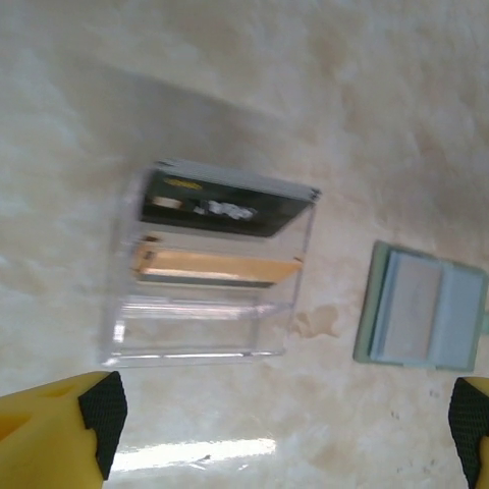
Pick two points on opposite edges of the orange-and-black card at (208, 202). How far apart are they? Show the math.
True span ≈ 8.6 cm
Edges: (145, 192), (294, 217)
Span in pixels = √((294 − 145)² + (217 − 192)²) = 151 px
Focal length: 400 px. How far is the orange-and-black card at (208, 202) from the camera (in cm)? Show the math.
Distance = focal length × true span / span in pixels = 400 × 8.6 / 151 = 22.8 cm
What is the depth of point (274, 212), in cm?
23.0
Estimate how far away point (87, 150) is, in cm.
23.8
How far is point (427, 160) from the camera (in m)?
0.376
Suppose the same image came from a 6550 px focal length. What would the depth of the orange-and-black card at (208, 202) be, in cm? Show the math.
Distance = focal length × true span / span in pixels = 6550 × 8.6 / 151 = 373.0 cm
